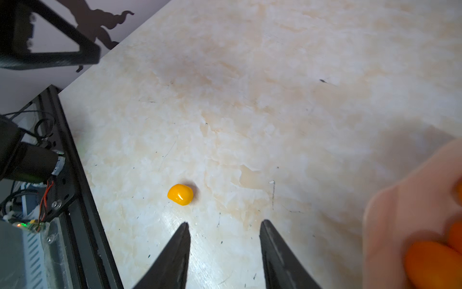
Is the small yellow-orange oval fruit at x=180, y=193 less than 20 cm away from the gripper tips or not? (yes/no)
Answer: Yes
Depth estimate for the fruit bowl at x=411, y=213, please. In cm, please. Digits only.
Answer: 16
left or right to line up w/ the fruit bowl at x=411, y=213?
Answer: right
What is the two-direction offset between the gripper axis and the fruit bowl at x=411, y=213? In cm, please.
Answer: 18 right; 4 down
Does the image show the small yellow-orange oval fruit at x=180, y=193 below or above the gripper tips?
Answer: Above
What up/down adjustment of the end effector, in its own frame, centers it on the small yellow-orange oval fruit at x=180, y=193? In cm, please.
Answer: 8 down
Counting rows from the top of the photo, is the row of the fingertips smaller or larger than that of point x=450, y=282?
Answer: Smaller
